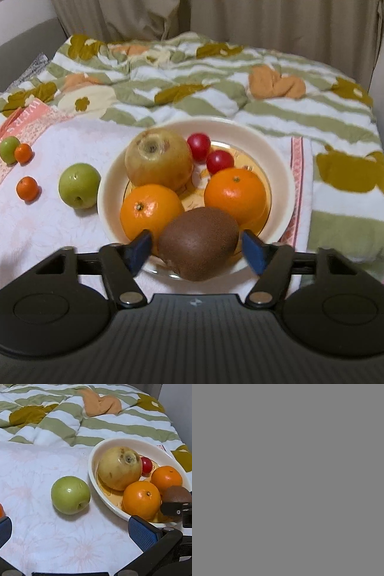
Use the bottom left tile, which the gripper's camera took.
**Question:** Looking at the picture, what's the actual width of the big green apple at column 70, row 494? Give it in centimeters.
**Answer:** It's about 5.4 centimeters across.

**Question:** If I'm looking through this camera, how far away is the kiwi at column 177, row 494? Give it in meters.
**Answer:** Close to 0.253 meters.

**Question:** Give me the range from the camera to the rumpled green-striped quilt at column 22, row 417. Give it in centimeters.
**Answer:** Looks like 71.9 centimeters.

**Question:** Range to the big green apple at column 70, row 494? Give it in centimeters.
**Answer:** Estimated at 25.7 centimeters.

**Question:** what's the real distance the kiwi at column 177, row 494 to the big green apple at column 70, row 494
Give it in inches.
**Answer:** My estimate is 6.1 inches.

